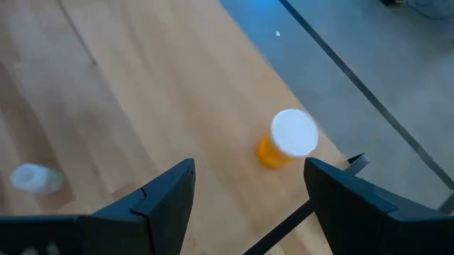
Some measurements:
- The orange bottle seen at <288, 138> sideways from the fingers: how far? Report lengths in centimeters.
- For the orange bottle seen at <288, 138>: 3.9 cm to the right.
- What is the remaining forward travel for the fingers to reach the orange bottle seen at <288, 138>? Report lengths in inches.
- The orange bottle seen at <288, 138>: 3.6 in.
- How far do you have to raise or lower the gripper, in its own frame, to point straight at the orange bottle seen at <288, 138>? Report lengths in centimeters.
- The gripper's vertical error to the orange bottle seen at <288, 138>, expressed in its own frame, is 2.4 cm down.
